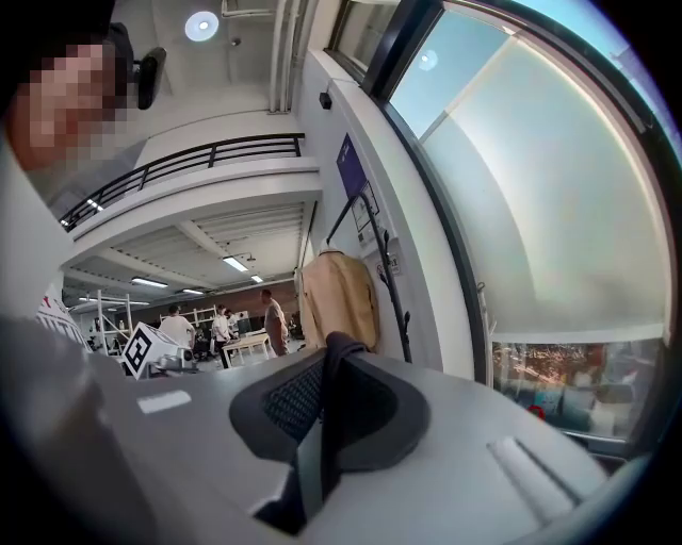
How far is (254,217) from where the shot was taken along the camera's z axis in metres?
2.516

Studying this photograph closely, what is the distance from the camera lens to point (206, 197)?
1486mm

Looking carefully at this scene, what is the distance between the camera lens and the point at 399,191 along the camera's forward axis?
0.723 m

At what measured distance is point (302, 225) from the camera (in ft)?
10.448

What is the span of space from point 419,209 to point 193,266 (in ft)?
17.477

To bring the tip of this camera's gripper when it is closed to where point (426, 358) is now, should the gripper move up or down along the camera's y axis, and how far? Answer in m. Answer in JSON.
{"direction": "down", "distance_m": 0.403}

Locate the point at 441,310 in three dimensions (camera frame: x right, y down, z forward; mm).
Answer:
(467, 180, 645)

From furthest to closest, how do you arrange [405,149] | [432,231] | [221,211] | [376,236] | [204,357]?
[204,357] > [221,211] > [405,149] > [432,231] > [376,236]

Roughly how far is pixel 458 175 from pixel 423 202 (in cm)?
26.9

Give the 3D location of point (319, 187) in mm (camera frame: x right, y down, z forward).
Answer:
(-241, -1032, 1871)

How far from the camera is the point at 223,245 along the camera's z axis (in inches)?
121.48

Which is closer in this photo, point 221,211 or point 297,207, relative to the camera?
point 221,211

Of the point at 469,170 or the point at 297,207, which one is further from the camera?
the point at 297,207

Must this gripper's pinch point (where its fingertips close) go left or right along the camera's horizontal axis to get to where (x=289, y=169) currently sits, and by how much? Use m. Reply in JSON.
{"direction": "left", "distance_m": 0.599}

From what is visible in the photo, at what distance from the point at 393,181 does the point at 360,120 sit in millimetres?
525

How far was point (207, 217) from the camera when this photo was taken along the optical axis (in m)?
2.046

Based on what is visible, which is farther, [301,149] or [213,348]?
[213,348]

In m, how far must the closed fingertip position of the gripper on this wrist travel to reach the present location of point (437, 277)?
0.733

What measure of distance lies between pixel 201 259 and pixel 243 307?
245.9 centimetres

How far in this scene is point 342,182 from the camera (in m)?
1.235

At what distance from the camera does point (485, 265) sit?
25.90 inches

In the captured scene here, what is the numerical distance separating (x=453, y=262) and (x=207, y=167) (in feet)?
10.148

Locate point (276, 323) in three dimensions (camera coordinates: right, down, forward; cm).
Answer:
(-120.0, 102.1, 292.8)

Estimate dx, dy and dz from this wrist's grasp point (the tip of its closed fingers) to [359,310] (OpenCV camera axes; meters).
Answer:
(0.154, 0.225, 0.992)

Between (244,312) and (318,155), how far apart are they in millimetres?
5519

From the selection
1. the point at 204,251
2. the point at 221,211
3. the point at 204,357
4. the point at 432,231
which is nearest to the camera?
the point at 432,231

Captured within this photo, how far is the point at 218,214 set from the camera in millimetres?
2098
